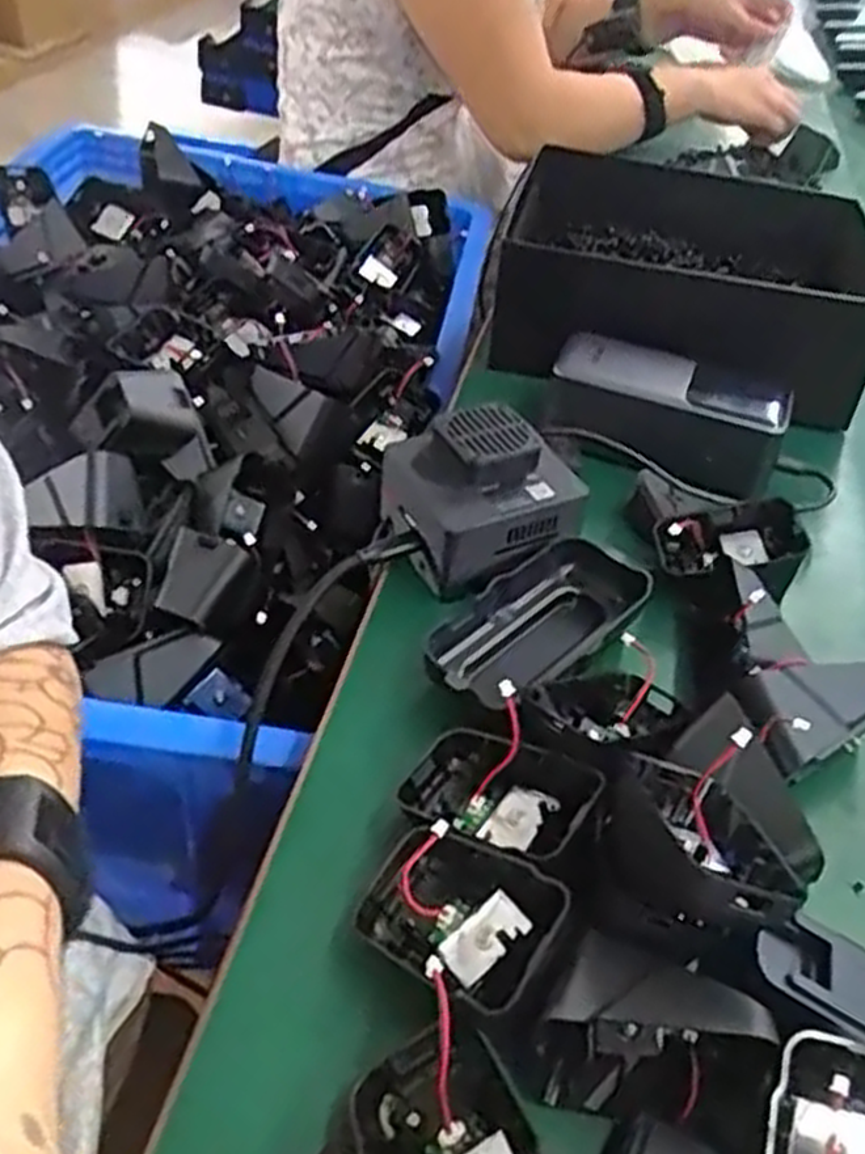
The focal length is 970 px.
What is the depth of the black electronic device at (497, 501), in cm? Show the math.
Edges: (418, 573), (577, 475)
True size ≈ 8.9 cm
Size in pixels = √((577 − 418)² + (573 − 475)²) = 187 px
Depth = focal length × true size / size in pixels = 970 × 8.9 / 187 = 46.2 cm
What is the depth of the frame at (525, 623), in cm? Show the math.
Edges: (448, 688), (628, 563)
True size ≈ 9.6 cm
Size in pixels = √((628 − 448)² + (688 − 563)²) = 219 px
Depth = focal length × true size / size in pixels = 970 × 9.6 / 219 = 42.5 cm
